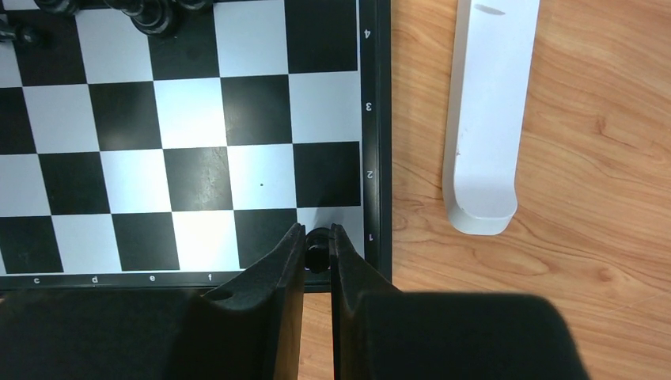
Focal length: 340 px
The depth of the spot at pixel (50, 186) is 17 centimetres.
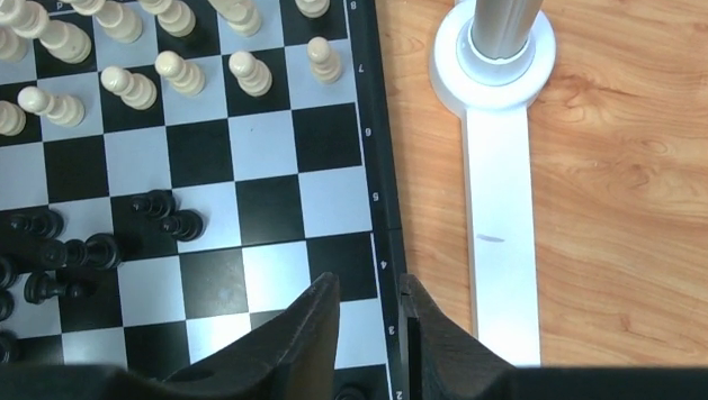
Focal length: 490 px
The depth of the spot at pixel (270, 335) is 10 centimetres.
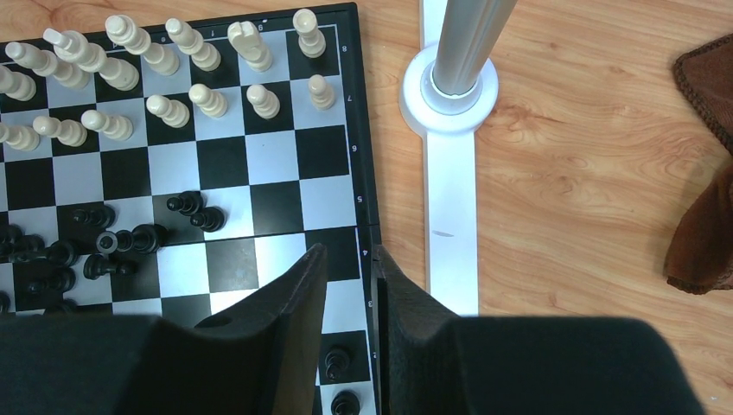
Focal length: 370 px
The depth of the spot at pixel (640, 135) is 24 centimetres.
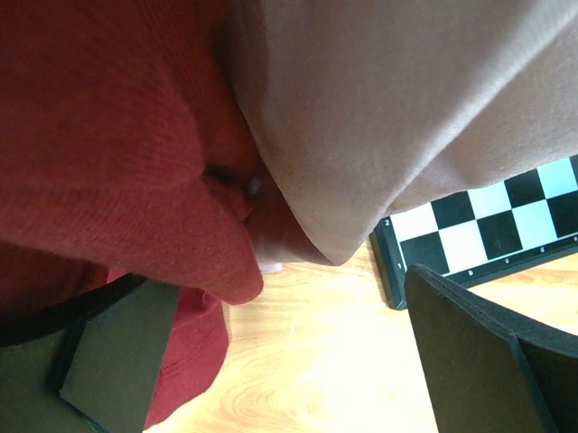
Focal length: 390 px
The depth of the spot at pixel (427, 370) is 12 centimetres.
